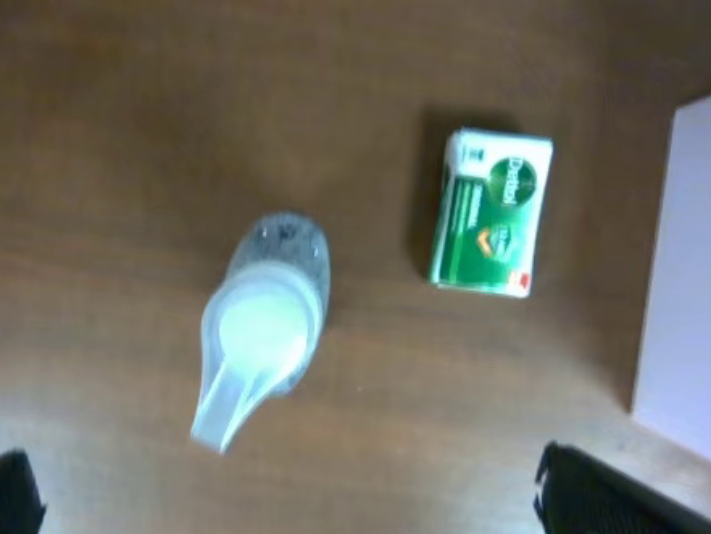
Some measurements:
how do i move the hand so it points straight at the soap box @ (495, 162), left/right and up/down 112mm right and 9mm up, roughly.
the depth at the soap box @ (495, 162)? Roughly 290mm from the viewpoint.
